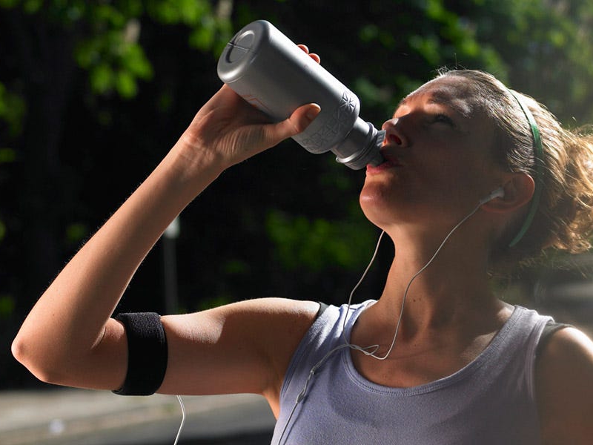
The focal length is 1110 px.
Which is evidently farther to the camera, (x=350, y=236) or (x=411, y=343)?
(x=350, y=236)

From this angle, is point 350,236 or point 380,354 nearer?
point 380,354

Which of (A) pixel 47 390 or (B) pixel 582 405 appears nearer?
(B) pixel 582 405

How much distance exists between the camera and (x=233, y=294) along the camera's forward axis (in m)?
13.0

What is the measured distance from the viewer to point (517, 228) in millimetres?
1318

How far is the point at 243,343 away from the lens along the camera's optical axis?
4.51 feet

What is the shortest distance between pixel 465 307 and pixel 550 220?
15 centimetres

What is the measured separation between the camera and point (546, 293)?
204 centimetres

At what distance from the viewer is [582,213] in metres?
1.33

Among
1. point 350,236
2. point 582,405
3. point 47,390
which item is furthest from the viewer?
point 350,236

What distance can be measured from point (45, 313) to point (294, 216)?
10664 millimetres

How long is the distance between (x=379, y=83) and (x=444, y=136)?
359 centimetres

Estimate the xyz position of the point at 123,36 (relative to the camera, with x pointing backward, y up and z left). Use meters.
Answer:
(-9.24, 1.55, 1.45)

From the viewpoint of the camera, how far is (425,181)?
123 centimetres

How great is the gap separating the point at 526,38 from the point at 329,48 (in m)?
1.14

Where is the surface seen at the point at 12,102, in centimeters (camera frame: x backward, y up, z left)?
(-1255, 136, 323)

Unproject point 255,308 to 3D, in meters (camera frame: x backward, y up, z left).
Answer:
(-1.37, -0.11, 0.05)

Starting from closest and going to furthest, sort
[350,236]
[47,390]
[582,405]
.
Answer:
[582,405] < [47,390] < [350,236]

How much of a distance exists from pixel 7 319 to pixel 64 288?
38.1 ft

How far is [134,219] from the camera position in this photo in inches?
47.8

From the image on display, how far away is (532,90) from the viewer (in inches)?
171

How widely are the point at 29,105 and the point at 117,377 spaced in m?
11.4

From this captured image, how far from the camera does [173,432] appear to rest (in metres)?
8.73
